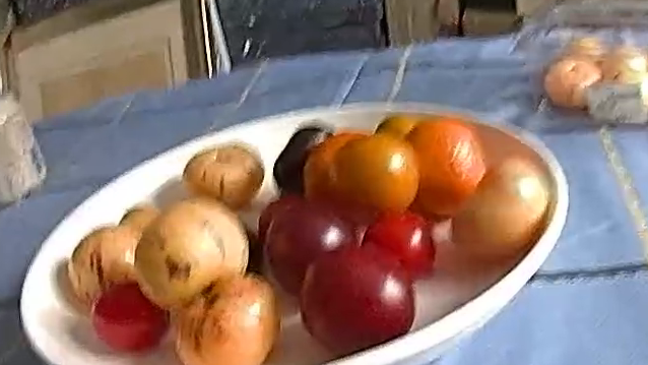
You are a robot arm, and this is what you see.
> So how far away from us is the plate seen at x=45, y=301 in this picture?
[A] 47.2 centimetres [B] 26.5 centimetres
B
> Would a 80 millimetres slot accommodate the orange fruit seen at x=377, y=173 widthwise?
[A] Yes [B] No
A
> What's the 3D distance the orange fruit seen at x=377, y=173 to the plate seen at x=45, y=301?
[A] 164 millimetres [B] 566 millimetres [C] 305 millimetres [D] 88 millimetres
A
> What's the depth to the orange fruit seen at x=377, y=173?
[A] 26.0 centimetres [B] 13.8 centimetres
A
